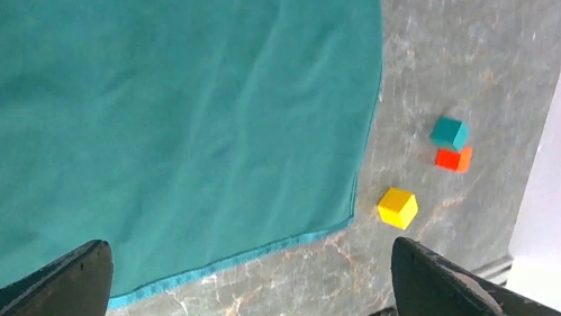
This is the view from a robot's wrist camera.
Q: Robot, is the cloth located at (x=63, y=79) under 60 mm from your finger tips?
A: Nope
